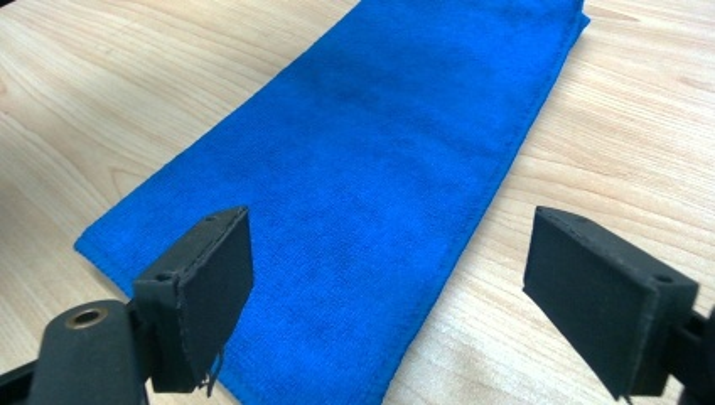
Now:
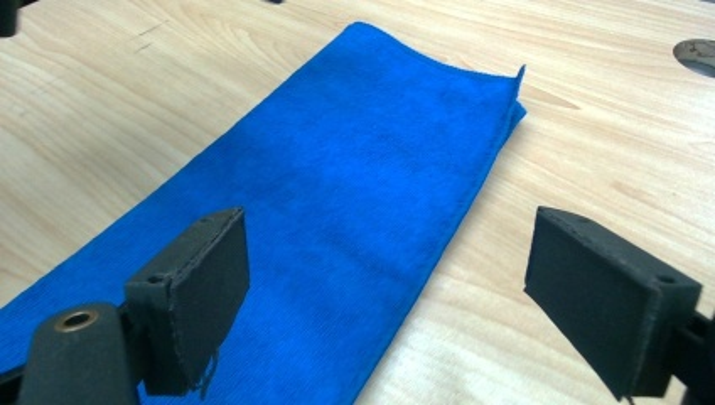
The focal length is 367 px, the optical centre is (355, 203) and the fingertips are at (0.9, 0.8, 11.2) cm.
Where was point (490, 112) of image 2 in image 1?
[557, 21]
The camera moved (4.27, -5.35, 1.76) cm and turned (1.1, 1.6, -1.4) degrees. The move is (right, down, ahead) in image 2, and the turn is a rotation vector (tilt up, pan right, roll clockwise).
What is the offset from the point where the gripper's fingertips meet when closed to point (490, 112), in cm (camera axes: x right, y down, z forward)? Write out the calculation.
Match in image 1: (557, 21)
Lens distortion: small
Without the rotation = (557, 21) rotated by (-1.1, -1.6, 1.4) degrees = (546, 37)
Disparity in y = 37 - 112 = -75 px
Pixels from centre = 37 - 203 = -166 px
Depth = (focal length × move down - pixels from centre × move ahead) / disparity = (367 × (-5.35) - (-166) × 1.76) / (-75) = (-1963.45 - (-292.16)) / (-75) = -1671.29 / (-75) = 22.3 cm
Right of the camera = (x - centre x) × depth / focal length = (490 - 355) × 22.3 / 367 = 8.2 cm
Down from the camera = (y - centre y) × depth / focal length = (112 - 203) × 22.3 / 367 = -5.5 cm
From the fingertips = (right, down, depth) - fingertips = (8.2, -5.5, 22.3) - (0.9, 0.8, 11.2) = (7.3, -6.3, 11.1) cm
Between the fingers? no
